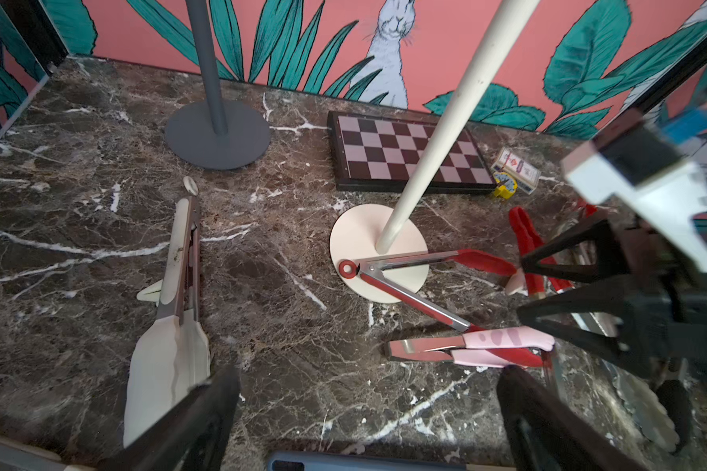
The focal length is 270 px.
[request] Without any mirroring error, which side of the gripper does the pole at (485, 61) show up on in the camera image, left or right?
[reply] right
[request] If the two vertical halves of the frame changed places, would the pole at (485, 61) be found to the left of the centre line?
[reply] yes
